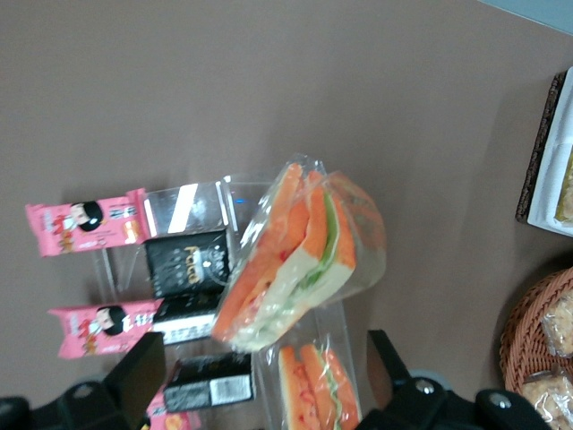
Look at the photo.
Measured sideways from the fingers, the position of the sandwich at 300,260 is 0.6 inches to the right.
The depth of the sandwich at 300,260 is 6.9 inches.
For the jaws to point directly at the sandwich at 300,260, the camera frame direction is up.
